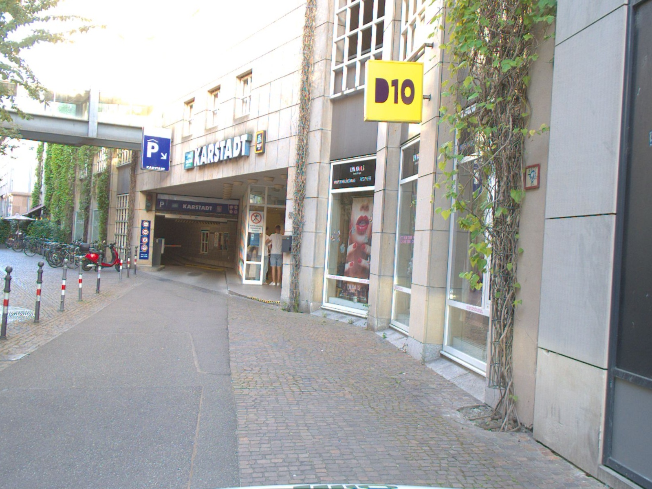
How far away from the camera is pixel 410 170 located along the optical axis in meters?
12.0

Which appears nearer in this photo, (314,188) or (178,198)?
(314,188)

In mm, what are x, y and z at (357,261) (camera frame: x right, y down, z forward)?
(671, 349, 13840)

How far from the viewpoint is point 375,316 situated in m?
12.2

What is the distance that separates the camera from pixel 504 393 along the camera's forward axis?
6.37 meters

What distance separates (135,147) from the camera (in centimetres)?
2719

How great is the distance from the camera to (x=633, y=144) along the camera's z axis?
4.44m

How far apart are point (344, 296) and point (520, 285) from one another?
1064 cm

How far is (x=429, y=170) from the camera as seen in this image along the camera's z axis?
9346mm

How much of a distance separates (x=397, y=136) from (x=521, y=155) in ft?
19.9

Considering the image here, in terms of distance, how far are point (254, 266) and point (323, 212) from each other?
8.65m

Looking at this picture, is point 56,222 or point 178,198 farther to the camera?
point 56,222

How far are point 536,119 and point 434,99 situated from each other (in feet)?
11.6

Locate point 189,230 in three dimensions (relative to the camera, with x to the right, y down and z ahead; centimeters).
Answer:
(-784, -74, 3754)

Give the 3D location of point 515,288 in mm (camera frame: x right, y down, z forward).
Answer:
(1747, 388, 6126)

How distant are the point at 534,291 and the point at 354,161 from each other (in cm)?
845

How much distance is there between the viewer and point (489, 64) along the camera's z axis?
6.27m

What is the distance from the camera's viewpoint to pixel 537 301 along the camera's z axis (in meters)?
5.82

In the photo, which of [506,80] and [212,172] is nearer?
[506,80]

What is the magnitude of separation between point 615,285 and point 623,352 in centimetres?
43

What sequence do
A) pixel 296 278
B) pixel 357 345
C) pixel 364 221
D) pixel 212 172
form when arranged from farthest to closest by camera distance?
pixel 212 172
pixel 296 278
pixel 364 221
pixel 357 345

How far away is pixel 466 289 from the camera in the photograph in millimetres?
9058

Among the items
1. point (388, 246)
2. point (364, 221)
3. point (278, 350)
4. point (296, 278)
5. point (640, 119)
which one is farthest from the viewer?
point (296, 278)
